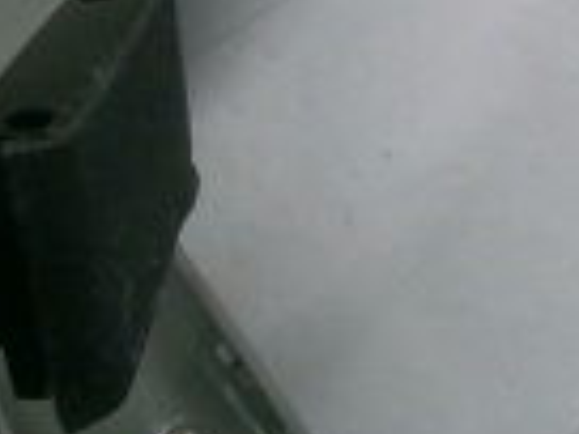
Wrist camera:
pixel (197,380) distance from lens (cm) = 11.9
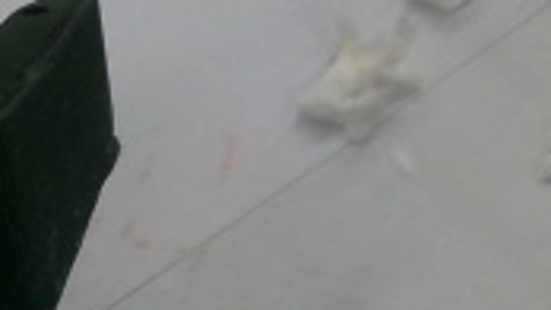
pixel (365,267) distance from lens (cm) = 19.7
